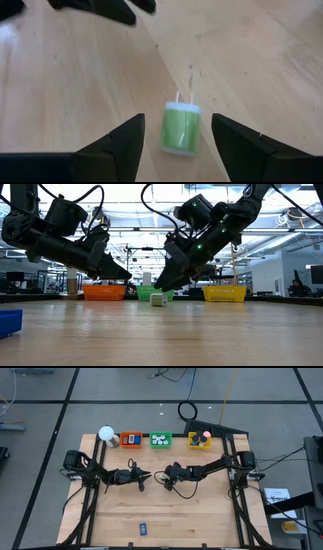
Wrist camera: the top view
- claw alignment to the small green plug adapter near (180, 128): Right: 0.2 centimetres and down: 0.7 centimetres
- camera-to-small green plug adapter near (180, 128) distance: 11.3 centimetres
